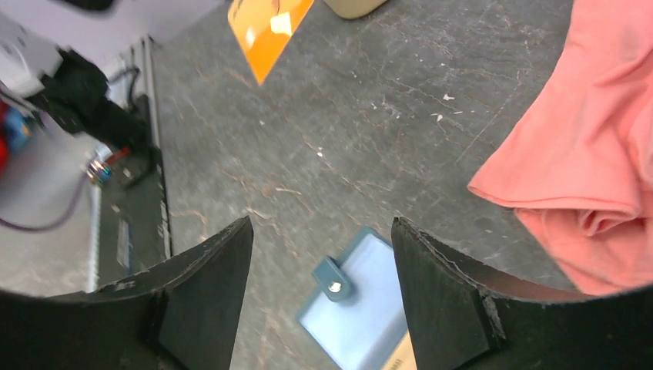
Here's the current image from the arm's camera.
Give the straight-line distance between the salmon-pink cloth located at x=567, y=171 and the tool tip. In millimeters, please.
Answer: 182 millimeters
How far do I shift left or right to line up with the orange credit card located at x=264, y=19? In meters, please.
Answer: Left: 0.029 meters
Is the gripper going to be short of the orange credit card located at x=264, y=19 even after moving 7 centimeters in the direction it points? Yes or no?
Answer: Yes
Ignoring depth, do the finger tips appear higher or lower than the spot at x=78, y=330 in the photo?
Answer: Higher
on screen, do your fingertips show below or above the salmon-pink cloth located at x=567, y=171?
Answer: Below
